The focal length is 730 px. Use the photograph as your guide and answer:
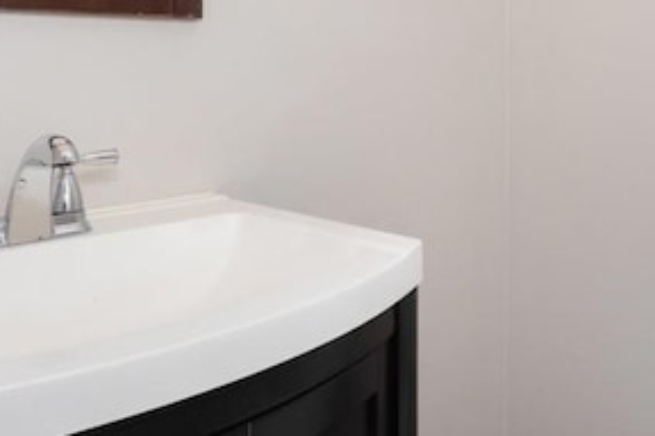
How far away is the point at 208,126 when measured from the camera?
1.16m

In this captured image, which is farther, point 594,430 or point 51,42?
point 594,430

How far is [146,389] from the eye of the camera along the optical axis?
1.95 feet

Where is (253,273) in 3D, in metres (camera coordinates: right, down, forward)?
(-0.09, 0.07, 0.99)

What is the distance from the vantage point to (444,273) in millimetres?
1547

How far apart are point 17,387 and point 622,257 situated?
3.92 feet

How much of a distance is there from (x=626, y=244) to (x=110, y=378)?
1130 millimetres

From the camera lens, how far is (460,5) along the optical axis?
149 cm

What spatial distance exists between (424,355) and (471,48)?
655 mm

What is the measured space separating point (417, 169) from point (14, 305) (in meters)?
0.80

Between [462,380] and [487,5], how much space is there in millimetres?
825

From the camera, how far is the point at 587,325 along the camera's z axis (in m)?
1.52

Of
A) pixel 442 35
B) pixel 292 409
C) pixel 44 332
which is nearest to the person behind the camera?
pixel 292 409

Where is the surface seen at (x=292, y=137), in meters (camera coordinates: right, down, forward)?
(-0.06, -0.14, 1.26)

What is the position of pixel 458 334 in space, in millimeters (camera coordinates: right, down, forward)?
(288, 249, 1595)

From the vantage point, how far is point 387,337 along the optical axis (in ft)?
2.69

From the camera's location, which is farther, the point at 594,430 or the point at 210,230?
the point at 594,430

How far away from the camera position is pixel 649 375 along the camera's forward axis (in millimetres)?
1425

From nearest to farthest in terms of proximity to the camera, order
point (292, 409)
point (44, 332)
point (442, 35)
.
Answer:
point (292, 409) < point (44, 332) < point (442, 35)

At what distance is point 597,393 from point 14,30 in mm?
1271

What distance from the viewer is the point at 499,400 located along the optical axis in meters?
1.71

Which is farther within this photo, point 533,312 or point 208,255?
point 533,312

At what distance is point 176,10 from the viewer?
42.2 inches
